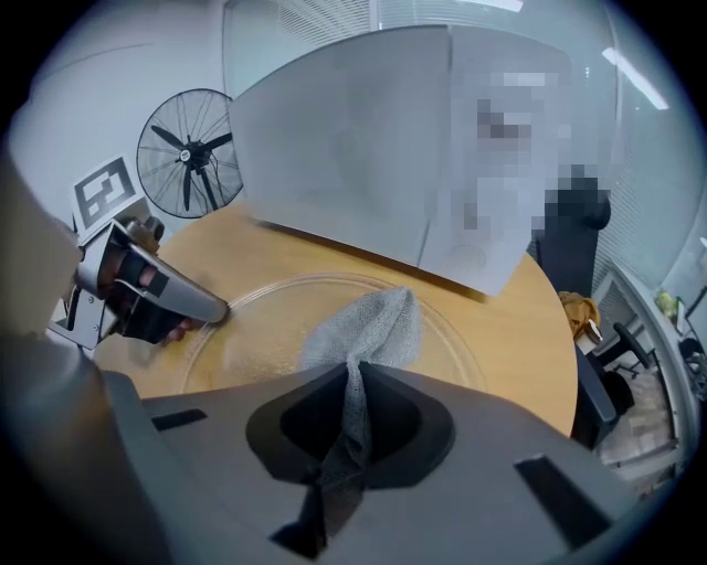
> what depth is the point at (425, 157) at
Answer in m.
Its depth is about 0.117 m.
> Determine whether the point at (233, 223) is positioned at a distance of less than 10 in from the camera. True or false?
False
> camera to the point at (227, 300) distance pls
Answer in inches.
I'd say 7.1 in.
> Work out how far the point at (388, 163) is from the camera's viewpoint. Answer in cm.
I'd estimate 13.8 cm.
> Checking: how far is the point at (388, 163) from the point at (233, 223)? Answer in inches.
Somewhere around 16.9 in.
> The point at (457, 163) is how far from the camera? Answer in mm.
The depth is 106 mm.
